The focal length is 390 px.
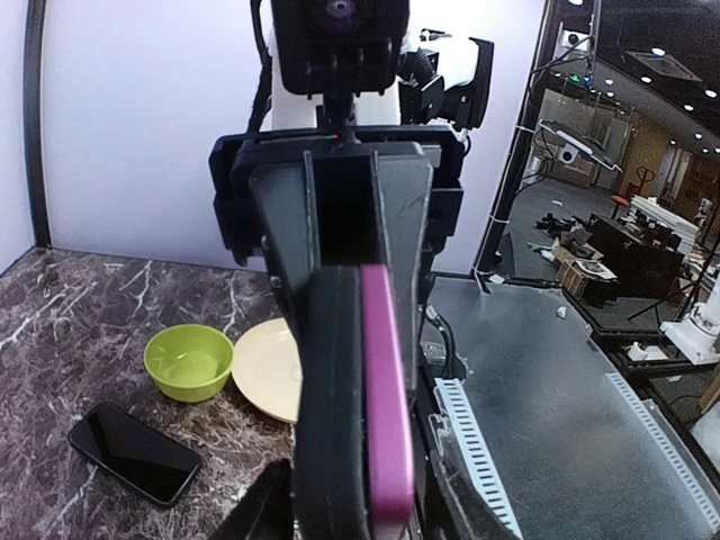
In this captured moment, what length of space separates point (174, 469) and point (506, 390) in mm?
469

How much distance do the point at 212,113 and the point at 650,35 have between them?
217.49 inches

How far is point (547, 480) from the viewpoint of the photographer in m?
0.394

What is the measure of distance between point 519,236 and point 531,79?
10.882 ft

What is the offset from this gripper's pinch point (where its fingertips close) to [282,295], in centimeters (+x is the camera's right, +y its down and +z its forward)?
(-2.2, -4.7, 1.9)

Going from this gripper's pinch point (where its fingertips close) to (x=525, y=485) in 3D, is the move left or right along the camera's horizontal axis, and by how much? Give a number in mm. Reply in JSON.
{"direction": "right", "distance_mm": 210}

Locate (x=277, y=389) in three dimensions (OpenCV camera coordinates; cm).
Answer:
(-9.3, 14.8, 46.4)

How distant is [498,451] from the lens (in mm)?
435

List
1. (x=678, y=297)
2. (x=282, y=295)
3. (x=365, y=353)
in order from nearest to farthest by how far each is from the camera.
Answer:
(x=365, y=353) → (x=282, y=295) → (x=678, y=297)

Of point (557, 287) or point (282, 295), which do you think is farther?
point (557, 287)

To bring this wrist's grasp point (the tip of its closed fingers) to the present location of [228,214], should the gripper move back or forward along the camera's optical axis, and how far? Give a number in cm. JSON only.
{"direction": "forward", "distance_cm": 6.6}

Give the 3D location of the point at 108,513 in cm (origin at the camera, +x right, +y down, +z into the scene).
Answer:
(-23.5, 23.4, 27.1)

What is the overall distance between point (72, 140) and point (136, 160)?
0.540 ft

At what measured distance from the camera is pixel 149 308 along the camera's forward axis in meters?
0.559

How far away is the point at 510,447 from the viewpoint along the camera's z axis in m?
0.442

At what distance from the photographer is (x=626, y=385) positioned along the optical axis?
1.929 ft

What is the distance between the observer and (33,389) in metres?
0.360

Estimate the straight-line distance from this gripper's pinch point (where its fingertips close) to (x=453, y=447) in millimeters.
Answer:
396

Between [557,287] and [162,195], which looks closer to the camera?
[162,195]

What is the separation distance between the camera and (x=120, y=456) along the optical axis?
0.324 metres

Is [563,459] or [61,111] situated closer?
[563,459]

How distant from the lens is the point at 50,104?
22.70 inches

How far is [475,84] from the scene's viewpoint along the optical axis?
41.6cm

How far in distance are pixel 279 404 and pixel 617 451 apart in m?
0.498

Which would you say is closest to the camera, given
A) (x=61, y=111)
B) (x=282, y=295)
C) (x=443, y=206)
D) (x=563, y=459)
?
(x=282, y=295)

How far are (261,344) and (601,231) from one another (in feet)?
11.853

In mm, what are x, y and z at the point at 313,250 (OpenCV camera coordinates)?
(-11, -6, 111)
